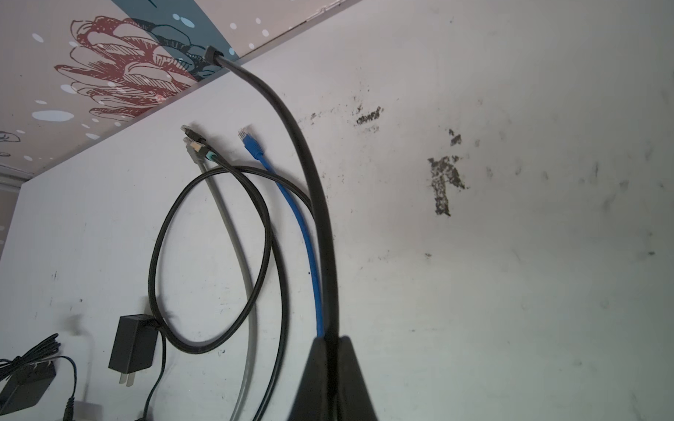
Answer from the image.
The range from the camera to pixel column 587, row 182 is 17 cm.
The distance from the camera to pixel column 410, row 338 comes out to 18 cm.
In camera coordinates, pixel column 564, row 306 has a depth of 16 cm.
Measured point to point, pixel column 142, row 40 and pixel column 432, row 411 are 51 cm apart.
From the lens, pixel column 142, row 40 is about 34 cm away.
The estimated depth of pixel column 401, row 278 from the camera is 20 cm.
